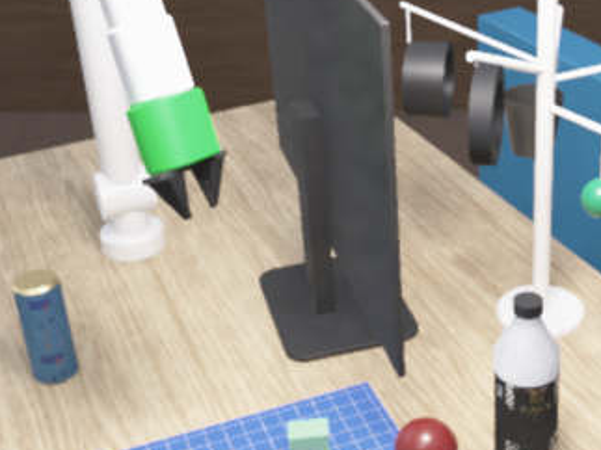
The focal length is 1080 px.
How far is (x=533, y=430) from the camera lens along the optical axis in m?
1.065

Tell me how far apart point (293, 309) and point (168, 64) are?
0.498 metres

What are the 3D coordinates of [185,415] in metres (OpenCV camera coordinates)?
(-0.129, 0.215, 1.241)

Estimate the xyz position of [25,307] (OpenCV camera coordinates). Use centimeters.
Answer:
(-31.0, 9.4, 126.1)

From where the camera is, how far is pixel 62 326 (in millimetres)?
1287

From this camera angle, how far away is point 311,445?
114.8 centimetres

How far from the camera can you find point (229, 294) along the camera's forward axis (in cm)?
146.0

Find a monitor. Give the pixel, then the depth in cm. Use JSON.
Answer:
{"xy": [332, 155], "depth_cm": 123.6}

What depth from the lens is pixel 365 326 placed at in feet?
4.420

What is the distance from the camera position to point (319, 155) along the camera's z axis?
50.23 inches

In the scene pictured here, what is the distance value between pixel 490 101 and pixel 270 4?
485mm

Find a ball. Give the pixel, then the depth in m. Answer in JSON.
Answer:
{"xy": [427, 449], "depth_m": 1.065}

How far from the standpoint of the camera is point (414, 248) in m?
1.526

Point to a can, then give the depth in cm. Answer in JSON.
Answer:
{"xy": [45, 326], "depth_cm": 127.2}

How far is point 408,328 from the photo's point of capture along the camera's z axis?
133.5 cm
